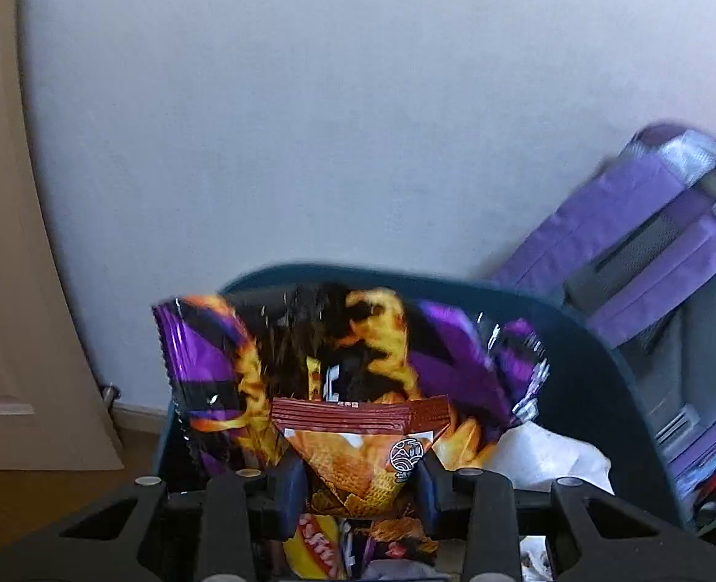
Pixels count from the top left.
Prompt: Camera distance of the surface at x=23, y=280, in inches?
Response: 18.4

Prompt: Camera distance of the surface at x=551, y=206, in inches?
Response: 20.7

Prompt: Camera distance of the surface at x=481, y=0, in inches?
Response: 14.9

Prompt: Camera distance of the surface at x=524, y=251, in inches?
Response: 17.8

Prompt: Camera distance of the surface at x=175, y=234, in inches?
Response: 21.7

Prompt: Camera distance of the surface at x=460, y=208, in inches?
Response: 21.1

